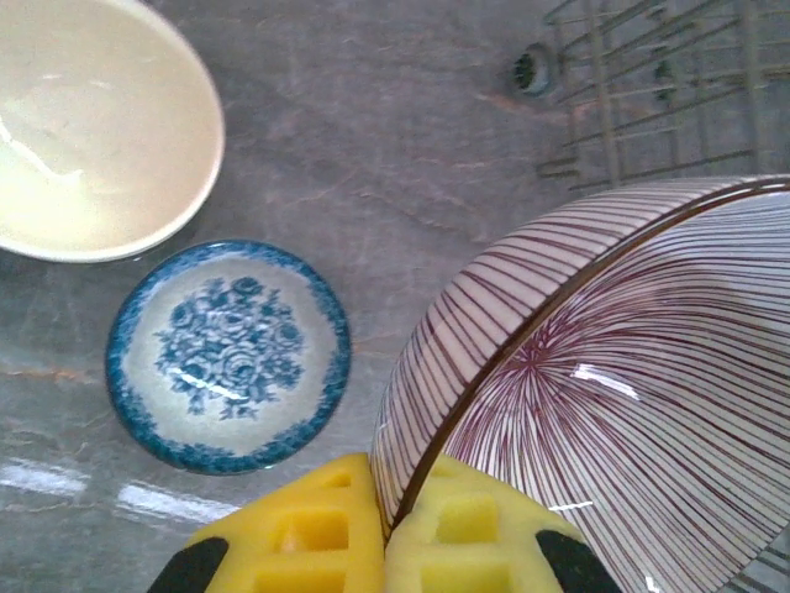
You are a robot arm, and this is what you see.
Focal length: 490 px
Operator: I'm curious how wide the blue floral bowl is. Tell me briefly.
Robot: Around 11.5 centimeters, I'd say.
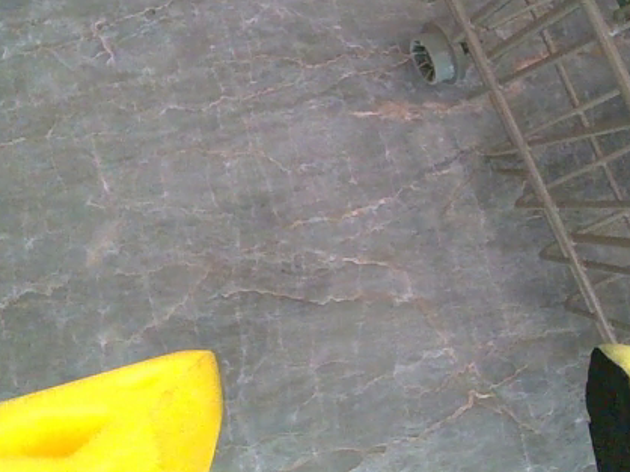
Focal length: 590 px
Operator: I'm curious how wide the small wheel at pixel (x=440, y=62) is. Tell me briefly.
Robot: Around 3.0 centimeters, I'd say.
